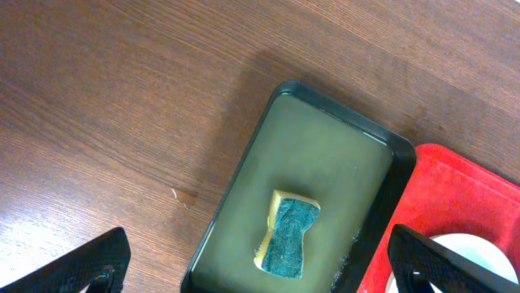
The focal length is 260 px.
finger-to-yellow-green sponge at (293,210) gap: 212 mm
